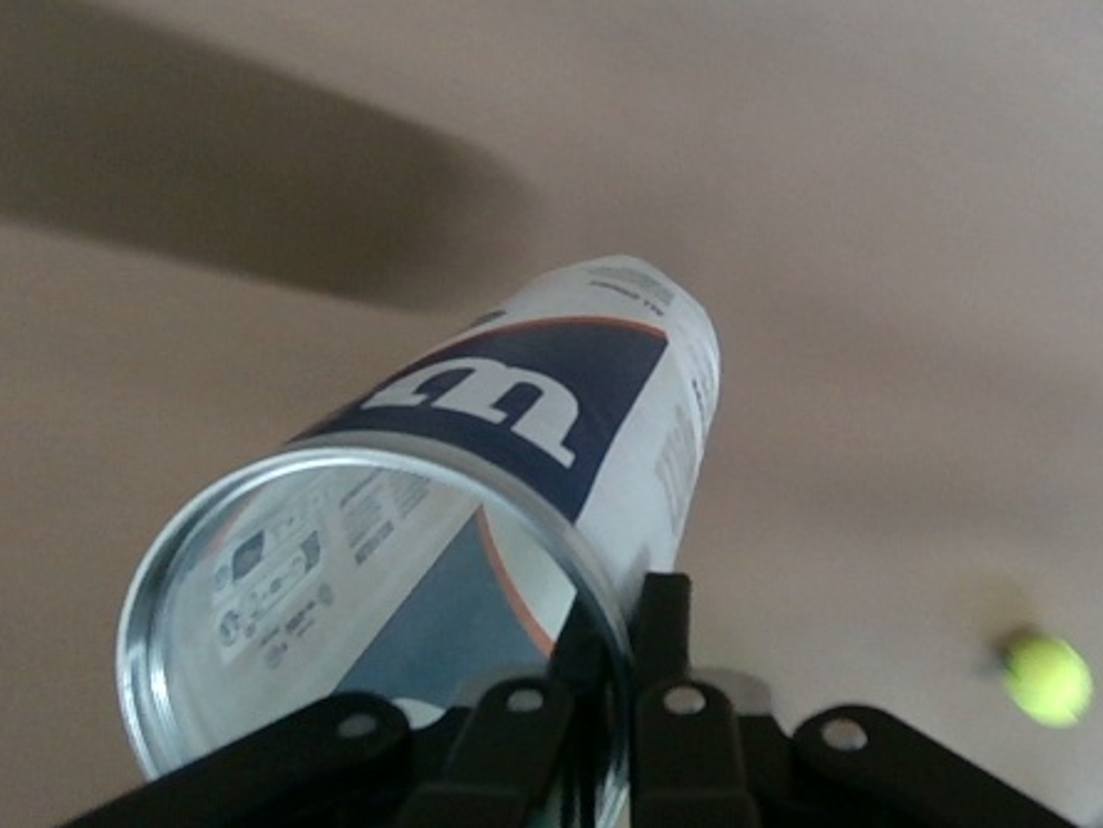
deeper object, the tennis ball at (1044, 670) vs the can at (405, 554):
the tennis ball
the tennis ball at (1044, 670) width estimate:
8 centimetres
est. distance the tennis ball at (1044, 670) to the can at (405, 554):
71 centimetres
